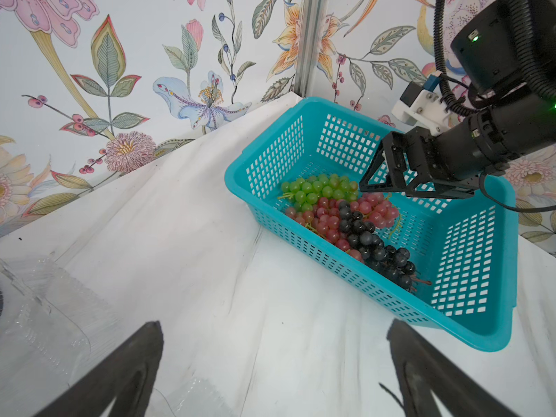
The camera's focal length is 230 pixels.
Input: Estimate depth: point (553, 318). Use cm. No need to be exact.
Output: 34
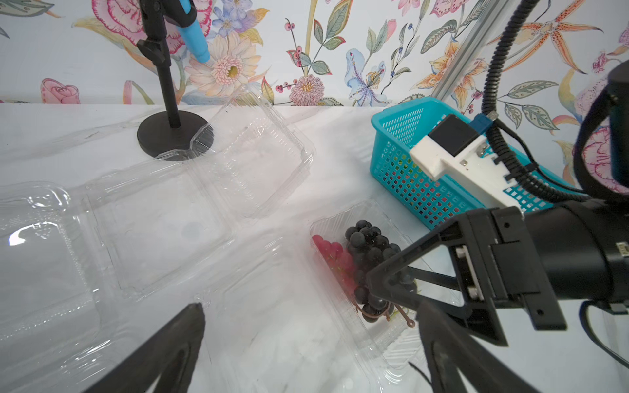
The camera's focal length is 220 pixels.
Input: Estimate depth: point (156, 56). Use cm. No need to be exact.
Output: 26
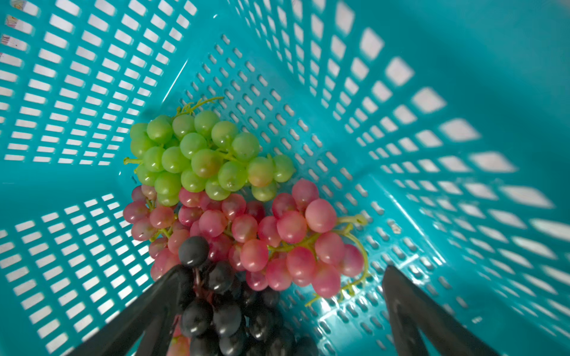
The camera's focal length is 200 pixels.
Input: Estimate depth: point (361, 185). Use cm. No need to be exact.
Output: 14
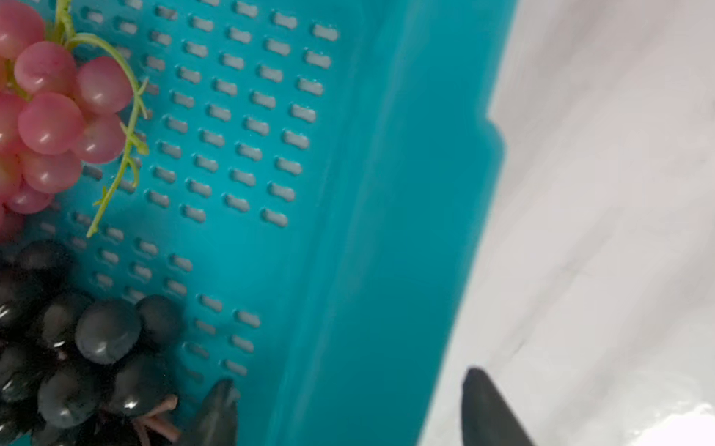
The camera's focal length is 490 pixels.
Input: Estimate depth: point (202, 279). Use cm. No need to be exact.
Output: 18
